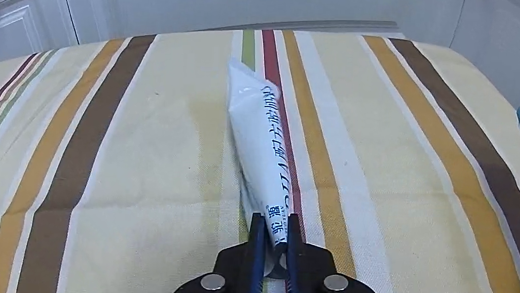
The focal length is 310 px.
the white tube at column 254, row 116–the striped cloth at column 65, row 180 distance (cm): 12.7
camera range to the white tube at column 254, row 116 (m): 0.162
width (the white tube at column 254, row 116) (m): 0.024
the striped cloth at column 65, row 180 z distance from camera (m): 0.158
